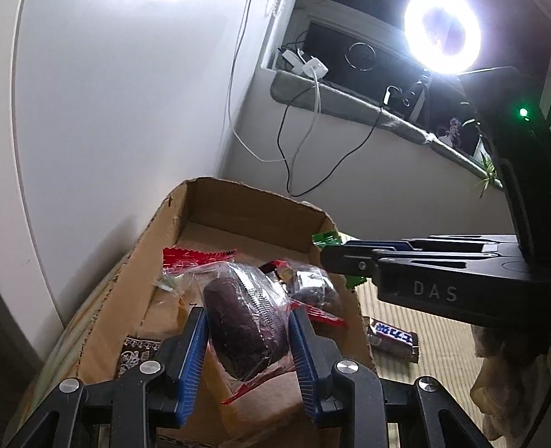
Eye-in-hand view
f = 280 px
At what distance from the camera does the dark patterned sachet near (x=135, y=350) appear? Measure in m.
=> 0.154
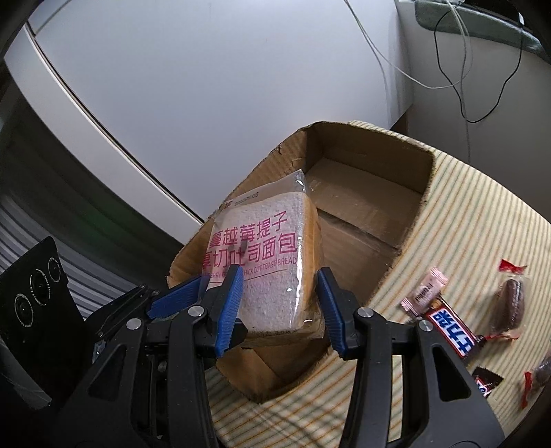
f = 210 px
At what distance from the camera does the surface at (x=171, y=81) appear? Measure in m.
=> 0.171
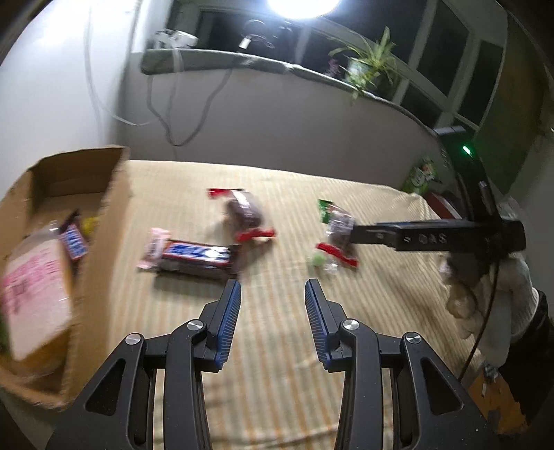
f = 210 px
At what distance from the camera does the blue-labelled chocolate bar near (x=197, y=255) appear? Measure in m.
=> 0.170
